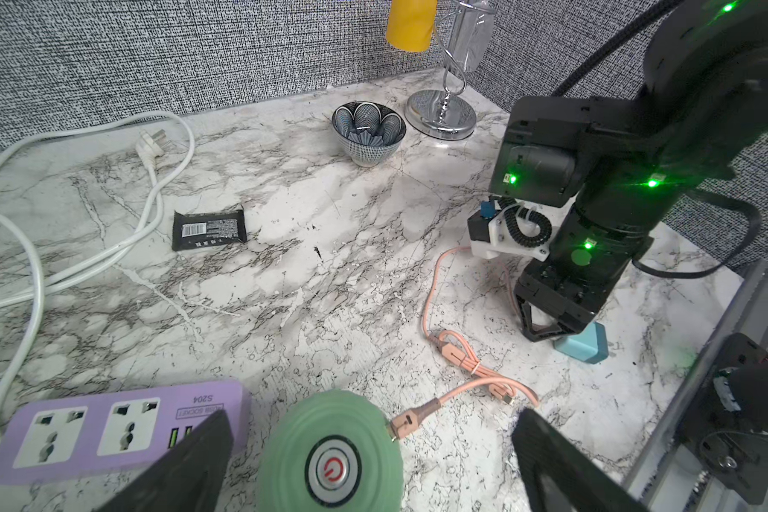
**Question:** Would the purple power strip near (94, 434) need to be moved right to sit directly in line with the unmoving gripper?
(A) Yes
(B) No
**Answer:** A

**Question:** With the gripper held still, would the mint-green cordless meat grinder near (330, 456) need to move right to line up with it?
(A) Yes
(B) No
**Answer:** A

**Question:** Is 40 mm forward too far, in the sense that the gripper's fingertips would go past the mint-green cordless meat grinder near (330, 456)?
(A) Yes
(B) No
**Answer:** A

